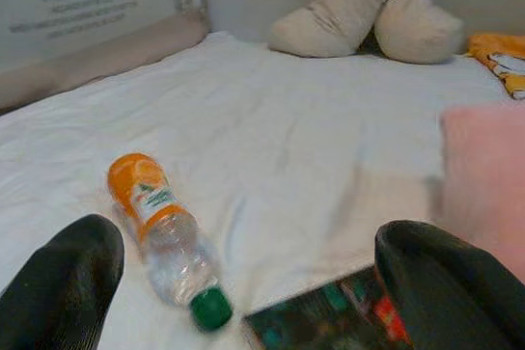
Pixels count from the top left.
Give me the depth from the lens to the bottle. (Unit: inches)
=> 13.4 in
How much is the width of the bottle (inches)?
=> 2.3 in
